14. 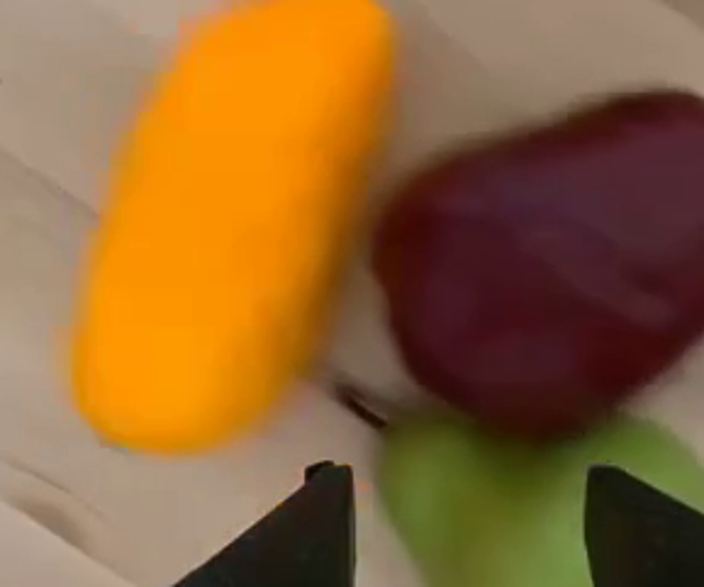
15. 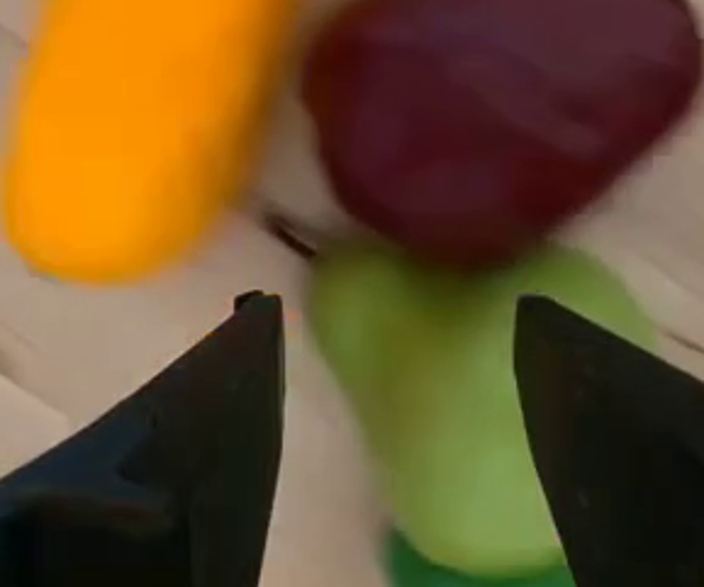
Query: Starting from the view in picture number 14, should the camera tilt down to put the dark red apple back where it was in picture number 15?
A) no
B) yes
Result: B
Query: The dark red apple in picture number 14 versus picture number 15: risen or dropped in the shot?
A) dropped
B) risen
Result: A
